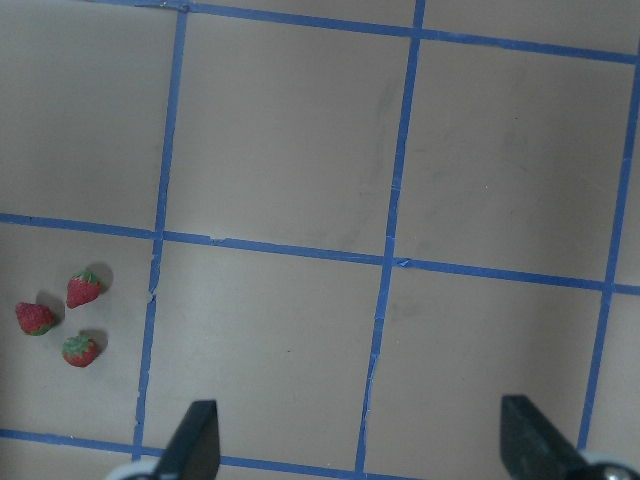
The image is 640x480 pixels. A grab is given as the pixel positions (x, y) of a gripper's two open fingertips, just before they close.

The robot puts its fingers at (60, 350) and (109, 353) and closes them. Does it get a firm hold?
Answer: Yes

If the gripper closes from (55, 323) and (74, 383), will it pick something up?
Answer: No

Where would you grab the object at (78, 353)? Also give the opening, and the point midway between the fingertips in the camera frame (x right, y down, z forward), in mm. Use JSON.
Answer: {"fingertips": [[70, 325], [98, 370]], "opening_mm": 56, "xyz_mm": [-251, 113, 491]}

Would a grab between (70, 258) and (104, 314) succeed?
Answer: Yes

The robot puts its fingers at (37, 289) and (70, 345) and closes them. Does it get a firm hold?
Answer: No

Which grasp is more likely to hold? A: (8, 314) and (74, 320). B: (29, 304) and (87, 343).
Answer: A

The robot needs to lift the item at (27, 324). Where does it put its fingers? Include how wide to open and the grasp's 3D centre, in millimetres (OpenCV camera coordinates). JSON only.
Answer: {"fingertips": [[29, 288], [51, 341]], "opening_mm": 60, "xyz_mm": [-296, 78, 489]}

